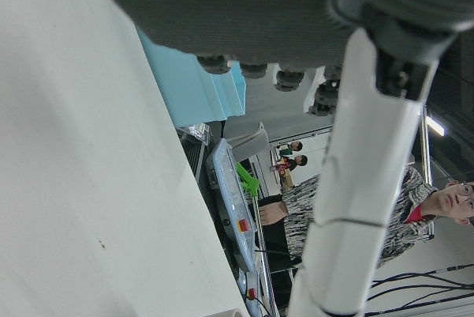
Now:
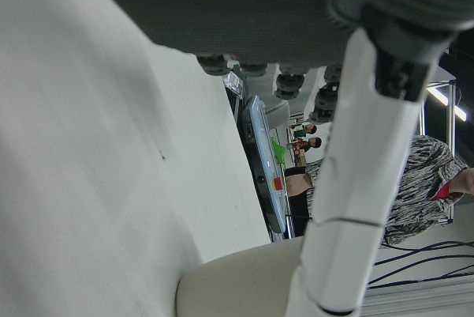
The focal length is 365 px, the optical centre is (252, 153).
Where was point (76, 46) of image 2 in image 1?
[13, 180]
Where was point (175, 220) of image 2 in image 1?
[115, 301]
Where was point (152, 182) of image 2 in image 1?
[90, 273]
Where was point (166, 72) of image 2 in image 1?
[109, 162]
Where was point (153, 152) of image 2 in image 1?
[92, 245]
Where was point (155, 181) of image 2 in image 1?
[93, 271]
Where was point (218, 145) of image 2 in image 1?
[171, 208]
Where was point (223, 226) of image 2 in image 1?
[174, 287]
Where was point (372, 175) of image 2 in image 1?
moved
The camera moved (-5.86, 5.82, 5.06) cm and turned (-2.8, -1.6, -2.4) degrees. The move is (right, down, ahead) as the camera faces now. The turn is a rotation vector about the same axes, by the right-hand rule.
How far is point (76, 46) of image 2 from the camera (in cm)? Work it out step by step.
Match in image 1: (13, 180)
Lens distortion: small
Without the rotation = (13, 180) rotated by (2.8, 1.6, 2.4) degrees = (27, 152)
Parallax in y = 152 - 46 = 106 px
Pixels from centre = 152 - 153 = -1 px
Depth = (focal length × move down - pixels from centre × move ahead) / parallax = (365 × 5.82 - (-1) × 5.06) / 106 = (2124.3 - (-5.06)) / 106 = 2129.36 / 106 = 20.1 cm
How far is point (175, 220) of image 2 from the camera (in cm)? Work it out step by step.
Match in image 1: (115, 301)
Lens distortion: small
Without the rotation = (115, 301) rotated by (2.8, 1.6, 2.4) degrees = (123, 274)
Parallax in y = 274 - 220 = 54 px
Pixels from centre = 274 - 153 = 121 px
Depth = (focal length × move down - pixels from centre × move ahead) / parallax = (365 × 5.82 - 121 × 5.06) / 54 = (2124.3 - 612.26) / 54 = 1512.04 / 54 = 28.0 cm
